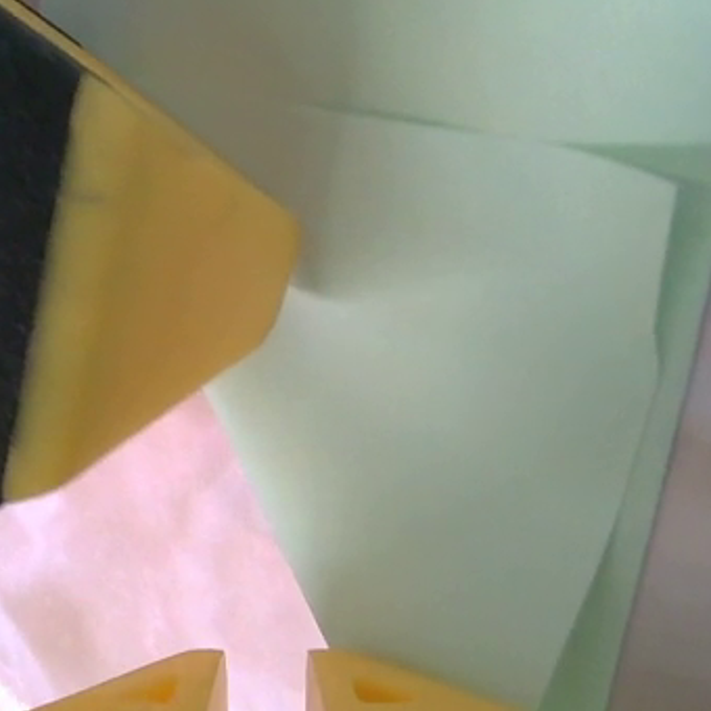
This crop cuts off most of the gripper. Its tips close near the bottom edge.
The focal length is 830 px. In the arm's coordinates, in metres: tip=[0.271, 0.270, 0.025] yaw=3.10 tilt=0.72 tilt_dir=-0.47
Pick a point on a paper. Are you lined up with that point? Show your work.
Paper: pixel (433, 421)
Where the gripper would land if lowered vertically: (351, 631)
Gap right in the picture ~ 0.012 m
Gap up in the picture ~ 0.030 m
Picture right, in the arm's axes = (cos(yaw), sin(yaw)) = (cos(3.10), sin(3.10)) = (-0.999, 0.042)
Picture up, in the arm's axes = (-sin(yaw), cos(yaw)) = (-0.042, -0.999)
Move = gap right * picture right + gap up * picture up = 0.012 * (-0.999, 0.042) + 0.030 * (-0.042, -0.999) = (-0.013, -0.029) m
New position = tip + move = (0.271, 0.270) + (-0.013, -0.029) = (0.258, 0.241) m
Distance to move = sqrt((-0.013)**2 + (-0.029)**2) = 0.032 m
Lined up (within 0.02 m)? 0.032 >= 0.02, so no
